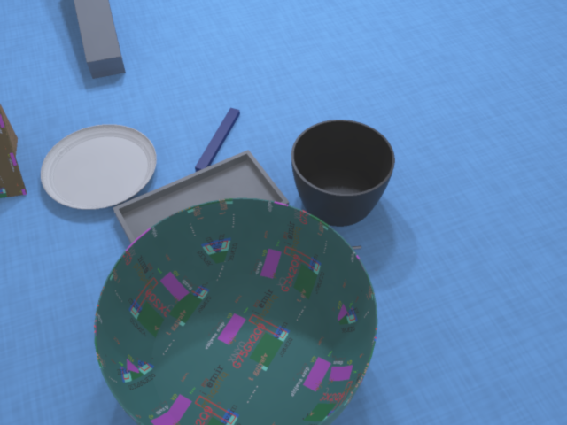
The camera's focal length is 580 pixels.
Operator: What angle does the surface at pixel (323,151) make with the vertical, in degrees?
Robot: 13
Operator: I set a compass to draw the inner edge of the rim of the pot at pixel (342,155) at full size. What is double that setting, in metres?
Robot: 0.117
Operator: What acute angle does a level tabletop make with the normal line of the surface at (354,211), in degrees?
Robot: 11
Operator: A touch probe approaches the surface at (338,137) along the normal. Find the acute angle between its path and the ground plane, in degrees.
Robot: 8
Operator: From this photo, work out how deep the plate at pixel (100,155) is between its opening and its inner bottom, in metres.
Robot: 0.011
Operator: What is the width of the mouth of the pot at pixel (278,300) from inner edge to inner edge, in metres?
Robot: 0.257
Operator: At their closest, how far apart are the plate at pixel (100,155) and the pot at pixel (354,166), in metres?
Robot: 0.186
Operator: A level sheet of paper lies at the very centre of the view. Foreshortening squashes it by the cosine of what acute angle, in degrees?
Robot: 37
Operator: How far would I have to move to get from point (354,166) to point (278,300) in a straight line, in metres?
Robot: 0.218
